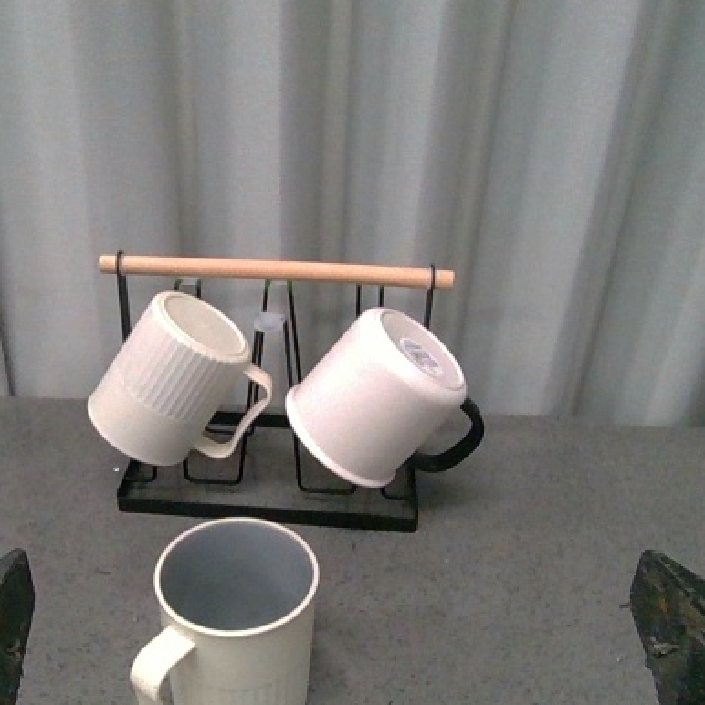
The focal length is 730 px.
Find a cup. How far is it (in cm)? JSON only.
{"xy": [234, 579], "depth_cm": 42.0}
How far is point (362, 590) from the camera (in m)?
0.485
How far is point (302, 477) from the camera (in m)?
0.588
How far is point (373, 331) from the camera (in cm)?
45.4
